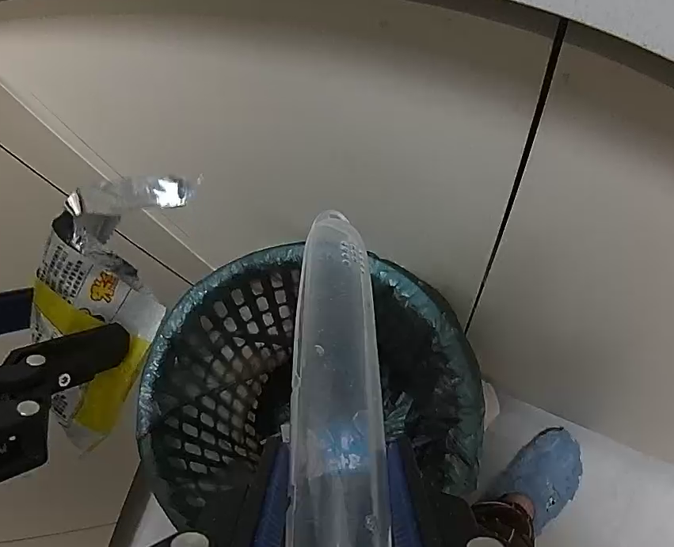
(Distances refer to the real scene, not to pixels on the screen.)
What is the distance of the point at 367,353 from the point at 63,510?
72.0 centimetres

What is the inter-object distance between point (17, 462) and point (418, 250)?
281mm

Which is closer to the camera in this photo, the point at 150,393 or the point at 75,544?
the point at 150,393

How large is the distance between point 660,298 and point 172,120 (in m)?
0.31

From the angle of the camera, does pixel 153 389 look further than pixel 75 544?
No

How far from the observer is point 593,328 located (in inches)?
11.89

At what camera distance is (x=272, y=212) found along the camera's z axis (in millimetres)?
401

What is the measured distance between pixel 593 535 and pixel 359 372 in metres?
0.82

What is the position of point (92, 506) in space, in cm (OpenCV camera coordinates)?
(-41.7, 37.9, 68.0)

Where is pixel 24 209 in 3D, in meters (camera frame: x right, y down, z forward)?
(-0.318, -0.075, 0.426)

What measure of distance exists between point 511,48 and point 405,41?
0.04 metres

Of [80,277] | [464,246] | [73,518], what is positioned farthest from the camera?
[73,518]

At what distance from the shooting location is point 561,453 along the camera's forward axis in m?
0.71

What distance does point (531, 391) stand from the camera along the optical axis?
1.857 feet

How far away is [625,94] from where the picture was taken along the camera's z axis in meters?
0.13

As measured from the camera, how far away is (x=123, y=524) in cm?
79.1

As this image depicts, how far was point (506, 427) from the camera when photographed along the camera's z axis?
777mm

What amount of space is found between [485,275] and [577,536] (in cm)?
67.1

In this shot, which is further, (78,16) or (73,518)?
(73,518)

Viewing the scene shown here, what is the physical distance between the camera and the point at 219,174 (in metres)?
0.36

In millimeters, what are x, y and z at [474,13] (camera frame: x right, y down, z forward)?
(41, -80, 130)

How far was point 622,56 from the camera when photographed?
0.11m

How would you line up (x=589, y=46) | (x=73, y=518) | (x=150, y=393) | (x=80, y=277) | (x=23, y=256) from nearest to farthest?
(x=589, y=46) → (x=80, y=277) → (x=150, y=393) → (x=23, y=256) → (x=73, y=518)
